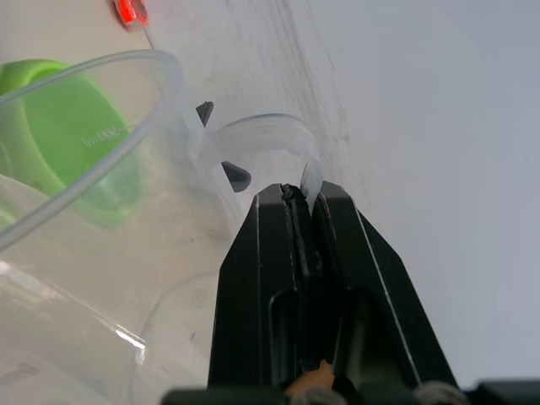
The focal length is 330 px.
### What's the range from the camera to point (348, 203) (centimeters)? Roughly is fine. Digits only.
7

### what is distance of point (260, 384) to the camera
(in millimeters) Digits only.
57

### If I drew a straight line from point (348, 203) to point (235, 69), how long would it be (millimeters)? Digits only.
575

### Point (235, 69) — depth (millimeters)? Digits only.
590

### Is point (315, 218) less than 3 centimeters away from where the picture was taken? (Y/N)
N.

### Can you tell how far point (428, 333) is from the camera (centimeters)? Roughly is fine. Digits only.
6

